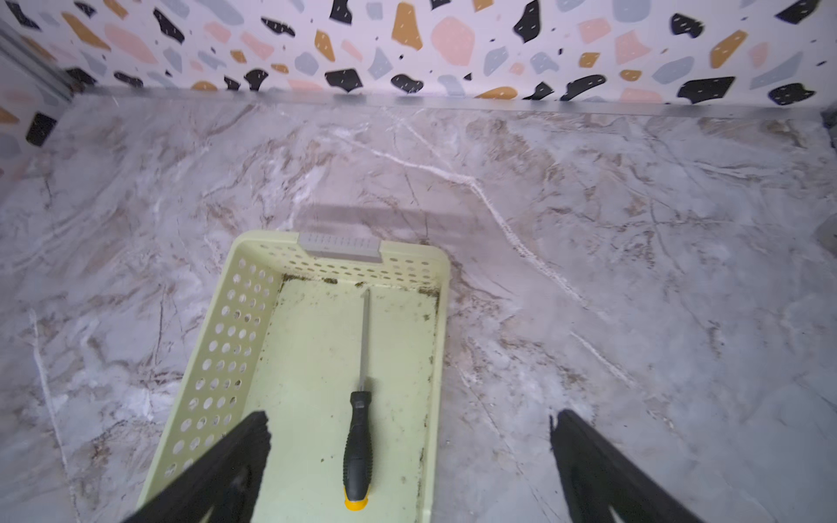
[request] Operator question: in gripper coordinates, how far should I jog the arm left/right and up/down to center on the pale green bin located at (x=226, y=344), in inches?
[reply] left by 6.8 inches and down by 4.1 inches
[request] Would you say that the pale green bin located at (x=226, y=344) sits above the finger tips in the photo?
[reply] yes
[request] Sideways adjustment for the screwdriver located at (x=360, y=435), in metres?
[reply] left by 0.045 metres
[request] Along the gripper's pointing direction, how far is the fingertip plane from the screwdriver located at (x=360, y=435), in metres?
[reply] approx. 0.110 metres
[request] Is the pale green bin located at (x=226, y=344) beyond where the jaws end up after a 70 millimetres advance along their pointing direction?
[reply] yes
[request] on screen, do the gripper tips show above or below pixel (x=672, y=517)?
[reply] above
